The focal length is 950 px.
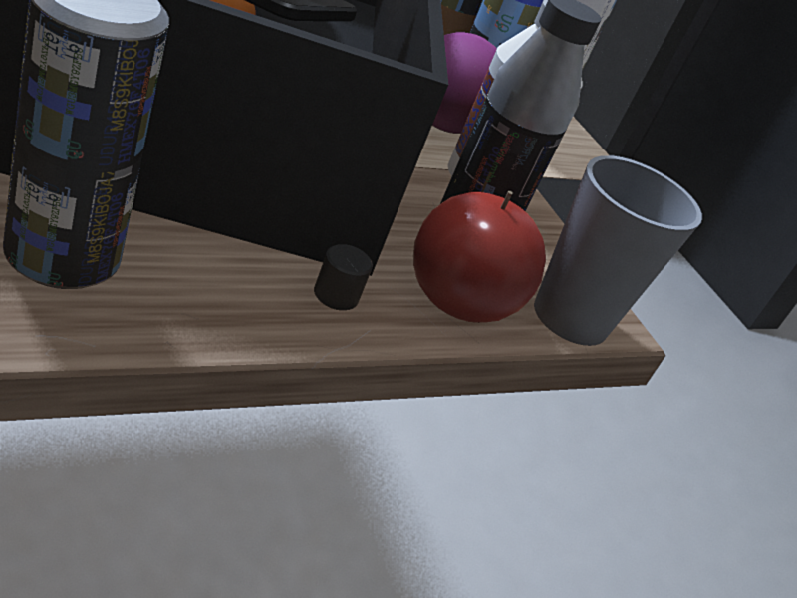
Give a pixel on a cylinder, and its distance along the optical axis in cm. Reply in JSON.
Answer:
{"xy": [343, 277], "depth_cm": 47.6}

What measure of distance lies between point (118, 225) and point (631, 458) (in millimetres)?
1460

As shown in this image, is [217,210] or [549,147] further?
[549,147]

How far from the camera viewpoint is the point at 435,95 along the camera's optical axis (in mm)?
456

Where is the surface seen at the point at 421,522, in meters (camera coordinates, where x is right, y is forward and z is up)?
(0.036, 1.452, -0.343)

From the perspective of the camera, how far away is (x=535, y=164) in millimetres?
533

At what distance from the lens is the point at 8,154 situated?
47.7 centimetres

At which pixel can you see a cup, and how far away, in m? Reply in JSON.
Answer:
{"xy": [612, 247], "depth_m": 0.494}

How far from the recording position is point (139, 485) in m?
1.332

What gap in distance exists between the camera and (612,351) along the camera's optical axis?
21.49 inches

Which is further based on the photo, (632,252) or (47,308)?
(632,252)

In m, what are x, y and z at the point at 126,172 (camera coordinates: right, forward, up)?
(-0.117, 0.407, 0.054)

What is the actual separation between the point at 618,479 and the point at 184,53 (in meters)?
1.400

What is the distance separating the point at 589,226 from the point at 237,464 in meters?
1.024

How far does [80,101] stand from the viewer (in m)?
0.372

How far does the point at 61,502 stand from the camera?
4.163 feet

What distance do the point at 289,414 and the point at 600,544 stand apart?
54.9 cm

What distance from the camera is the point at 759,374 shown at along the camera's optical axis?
211.3cm

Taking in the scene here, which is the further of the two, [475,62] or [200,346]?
[475,62]
